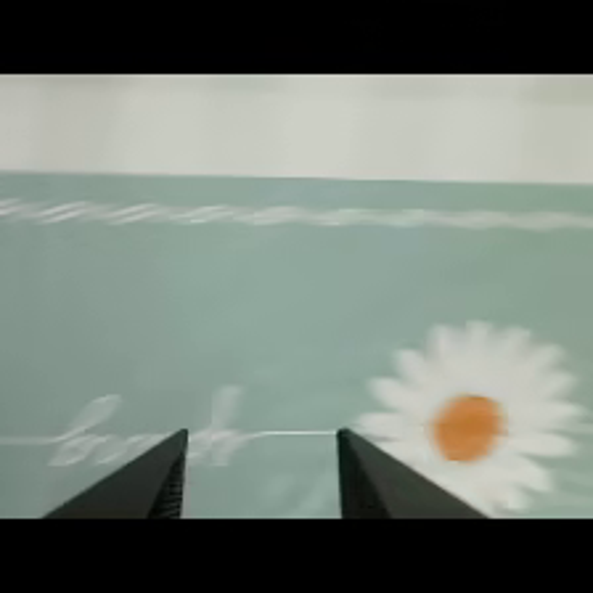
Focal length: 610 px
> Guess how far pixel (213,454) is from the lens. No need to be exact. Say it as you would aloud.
Thirty-four centimetres
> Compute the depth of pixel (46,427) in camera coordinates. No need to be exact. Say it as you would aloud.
Thirty-three centimetres
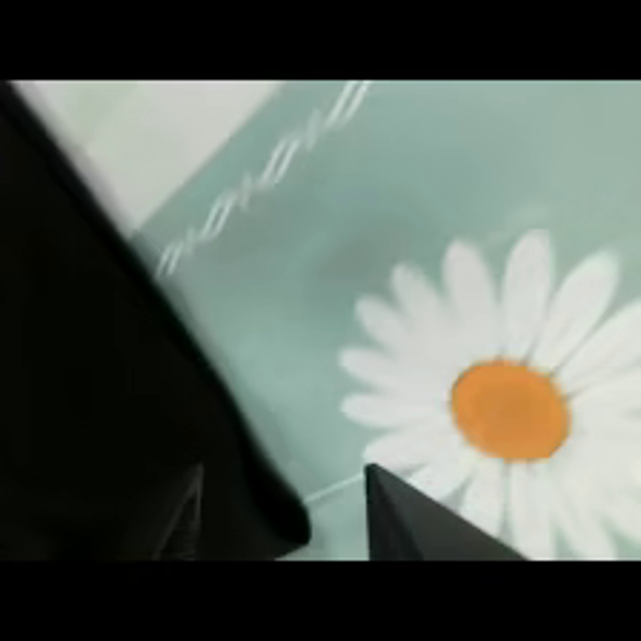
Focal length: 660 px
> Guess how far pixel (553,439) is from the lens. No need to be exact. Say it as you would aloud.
Twenty-two centimetres
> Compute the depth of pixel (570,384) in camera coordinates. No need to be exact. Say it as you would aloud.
Twenty-one centimetres
